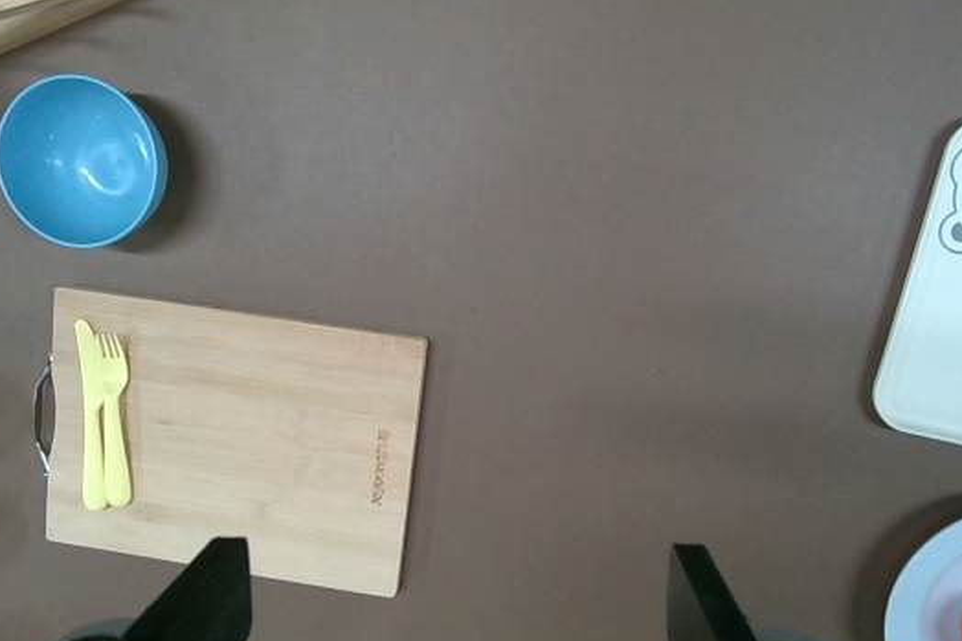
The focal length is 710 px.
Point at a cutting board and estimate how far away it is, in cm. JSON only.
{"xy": [272, 427], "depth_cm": 62.4}
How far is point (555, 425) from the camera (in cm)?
62.3
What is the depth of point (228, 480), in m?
0.63
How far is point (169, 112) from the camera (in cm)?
60.3
